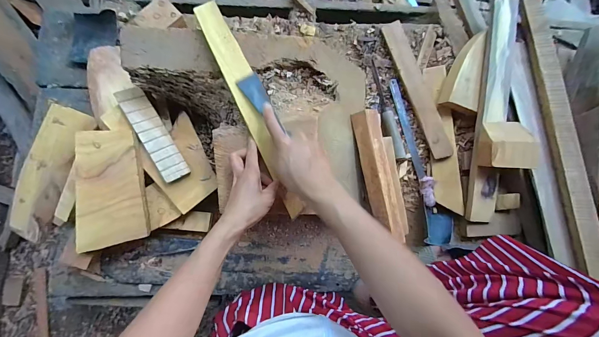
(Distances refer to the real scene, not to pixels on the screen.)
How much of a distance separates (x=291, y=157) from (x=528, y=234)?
61.2cm

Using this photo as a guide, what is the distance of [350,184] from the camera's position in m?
0.626

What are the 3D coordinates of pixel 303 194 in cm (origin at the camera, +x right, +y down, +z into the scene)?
(0.6, 3.5, 38.9)

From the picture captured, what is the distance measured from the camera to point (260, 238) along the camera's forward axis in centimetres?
66.3

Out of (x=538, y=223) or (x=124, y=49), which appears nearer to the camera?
(x=124, y=49)

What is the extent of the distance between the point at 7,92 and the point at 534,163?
1625mm

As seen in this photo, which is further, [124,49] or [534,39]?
[534,39]

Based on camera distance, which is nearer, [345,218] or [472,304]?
[345,218]

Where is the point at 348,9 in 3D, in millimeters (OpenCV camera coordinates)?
(127, -411, 759)

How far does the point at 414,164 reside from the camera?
0.695 meters

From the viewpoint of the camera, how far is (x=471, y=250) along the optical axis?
60.2 cm

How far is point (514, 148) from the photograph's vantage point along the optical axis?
1.975 feet

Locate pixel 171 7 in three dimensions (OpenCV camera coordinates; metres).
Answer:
(-0.278, -0.348, 0.636)

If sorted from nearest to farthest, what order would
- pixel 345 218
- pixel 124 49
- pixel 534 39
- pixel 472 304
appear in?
pixel 345 218 → pixel 472 304 → pixel 124 49 → pixel 534 39

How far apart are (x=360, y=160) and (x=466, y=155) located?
0.865ft

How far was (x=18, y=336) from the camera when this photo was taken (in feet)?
3.711

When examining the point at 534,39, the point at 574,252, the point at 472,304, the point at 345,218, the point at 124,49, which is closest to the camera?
the point at 345,218

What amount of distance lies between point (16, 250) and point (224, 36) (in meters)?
1.296

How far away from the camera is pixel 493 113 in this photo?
0.640 metres

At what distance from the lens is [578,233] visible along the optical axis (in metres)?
0.593

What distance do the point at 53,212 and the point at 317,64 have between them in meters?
0.616

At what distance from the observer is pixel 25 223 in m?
0.597

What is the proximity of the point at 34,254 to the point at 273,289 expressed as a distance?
1.219 m
